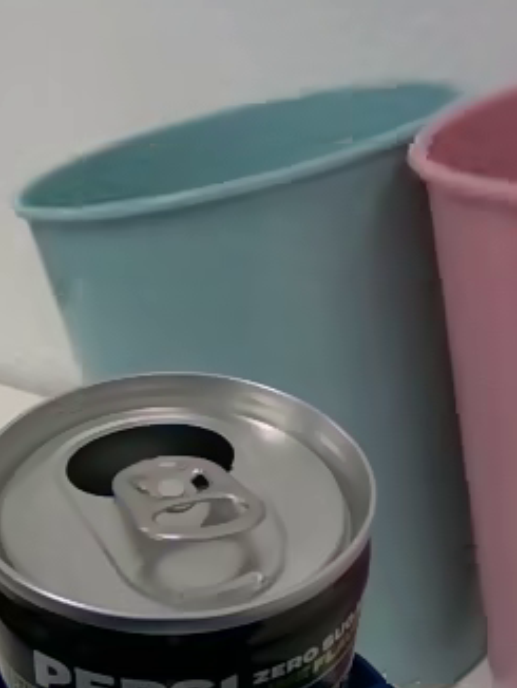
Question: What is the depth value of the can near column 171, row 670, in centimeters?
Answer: 9.0 centimeters

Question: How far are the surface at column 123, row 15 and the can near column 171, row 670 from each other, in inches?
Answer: 16.8 inches

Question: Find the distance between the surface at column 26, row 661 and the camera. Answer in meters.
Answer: 0.096 meters

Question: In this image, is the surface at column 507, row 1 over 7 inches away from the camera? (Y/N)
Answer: Y

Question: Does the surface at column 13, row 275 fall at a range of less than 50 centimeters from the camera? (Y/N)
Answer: N

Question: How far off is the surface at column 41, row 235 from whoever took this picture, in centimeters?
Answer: 26.6 centimeters

